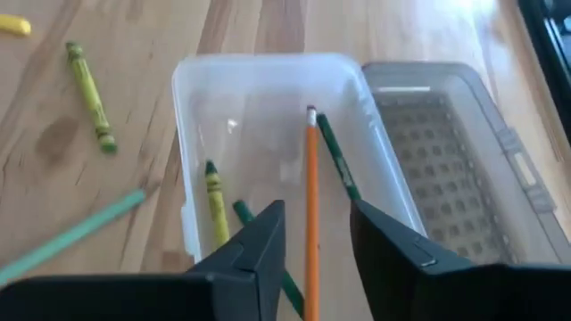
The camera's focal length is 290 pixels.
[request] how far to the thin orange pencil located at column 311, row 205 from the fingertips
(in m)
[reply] 0.088
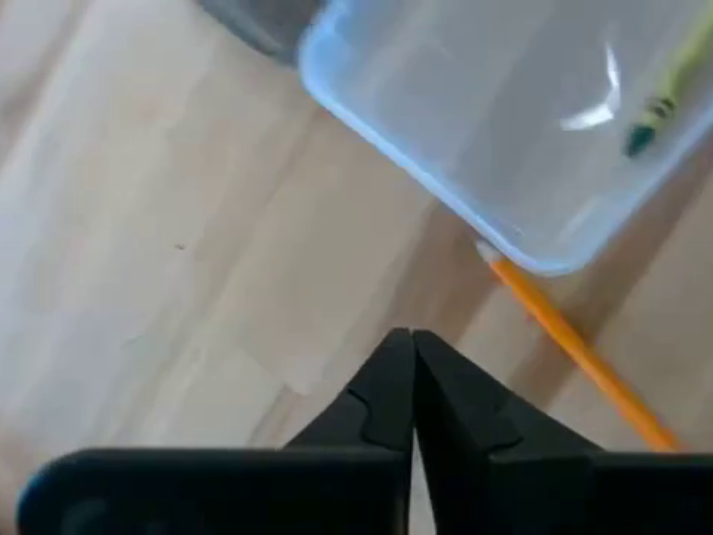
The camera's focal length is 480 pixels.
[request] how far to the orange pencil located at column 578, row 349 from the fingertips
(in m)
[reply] 0.105
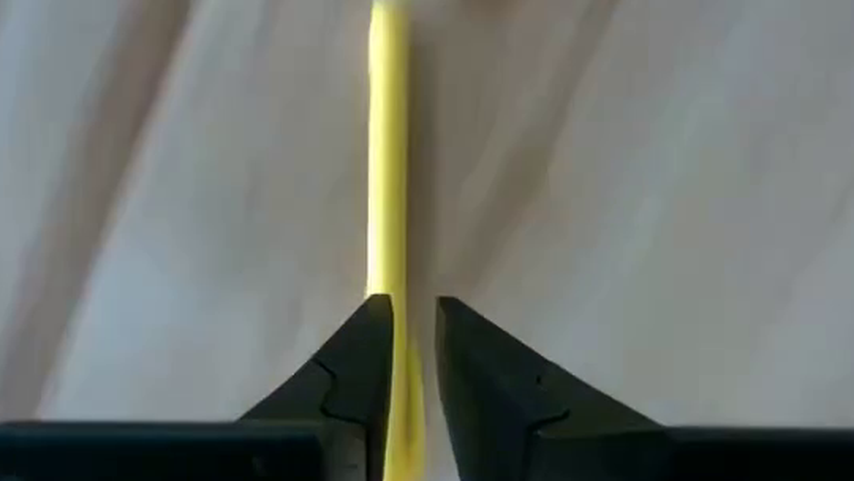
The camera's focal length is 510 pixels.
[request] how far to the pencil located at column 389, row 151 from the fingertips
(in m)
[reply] 0.045
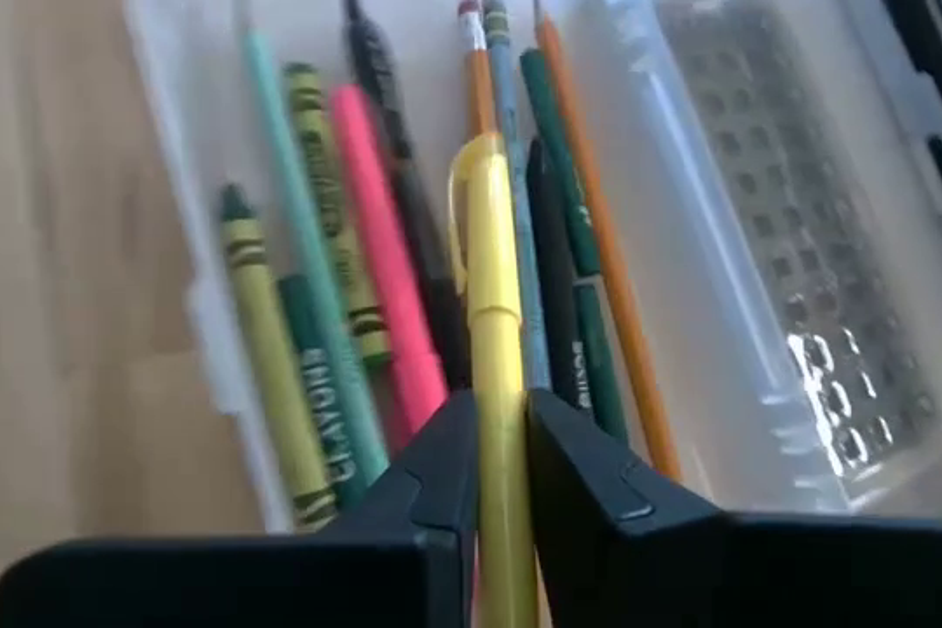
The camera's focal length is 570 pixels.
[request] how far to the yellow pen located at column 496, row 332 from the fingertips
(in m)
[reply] 0.017
